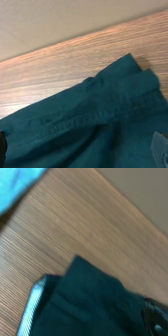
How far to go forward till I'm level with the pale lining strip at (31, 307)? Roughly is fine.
Around 6 centimeters

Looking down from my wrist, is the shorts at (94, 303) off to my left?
No

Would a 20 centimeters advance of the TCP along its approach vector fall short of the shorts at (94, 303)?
No

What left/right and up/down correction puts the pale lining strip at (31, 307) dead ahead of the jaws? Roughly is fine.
5 centimeters to the left, 7 centimeters down

